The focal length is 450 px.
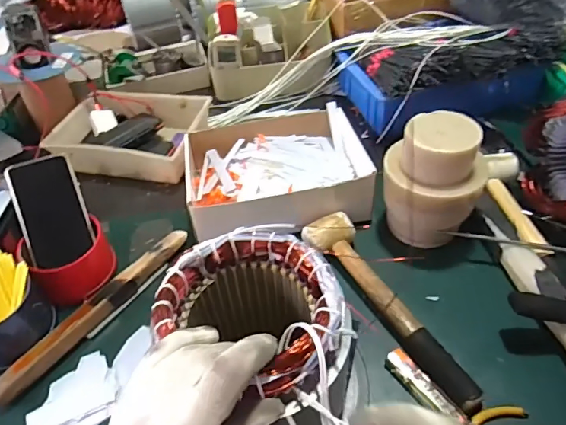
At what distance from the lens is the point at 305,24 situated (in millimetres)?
885

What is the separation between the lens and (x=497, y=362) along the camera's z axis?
1.552 feet

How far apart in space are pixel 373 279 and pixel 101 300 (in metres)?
0.324

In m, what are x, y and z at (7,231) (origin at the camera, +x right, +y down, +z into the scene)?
(-0.380, 0.027, 0.590)

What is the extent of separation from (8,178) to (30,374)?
0.244 m

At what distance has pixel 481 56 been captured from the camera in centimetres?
69.4

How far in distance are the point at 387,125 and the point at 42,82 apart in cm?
56.9

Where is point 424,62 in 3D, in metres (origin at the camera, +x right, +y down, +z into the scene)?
(0.211, -0.226, 0.692)

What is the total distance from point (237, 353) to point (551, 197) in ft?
1.698

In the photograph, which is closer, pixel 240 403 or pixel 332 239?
pixel 240 403

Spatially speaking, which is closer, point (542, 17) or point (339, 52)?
point (542, 17)

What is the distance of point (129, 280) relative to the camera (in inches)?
21.48

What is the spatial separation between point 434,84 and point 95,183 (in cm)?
55.6

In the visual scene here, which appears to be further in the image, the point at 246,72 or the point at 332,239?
the point at 246,72

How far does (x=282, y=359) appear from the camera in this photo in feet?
1.000

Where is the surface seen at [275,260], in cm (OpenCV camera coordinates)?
(-0.7, 4.1, 38.8)

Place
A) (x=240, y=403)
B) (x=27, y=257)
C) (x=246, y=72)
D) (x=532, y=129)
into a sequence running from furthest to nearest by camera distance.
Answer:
(x=246, y=72)
(x=532, y=129)
(x=27, y=257)
(x=240, y=403)

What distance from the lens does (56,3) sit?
3.851 ft

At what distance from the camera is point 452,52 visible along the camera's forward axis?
68.0 cm

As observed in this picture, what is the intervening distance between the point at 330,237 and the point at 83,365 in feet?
1.058

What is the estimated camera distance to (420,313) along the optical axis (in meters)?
0.525

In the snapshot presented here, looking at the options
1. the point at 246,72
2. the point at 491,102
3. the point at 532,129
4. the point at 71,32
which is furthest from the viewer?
the point at 71,32

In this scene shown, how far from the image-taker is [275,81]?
852 millimetres
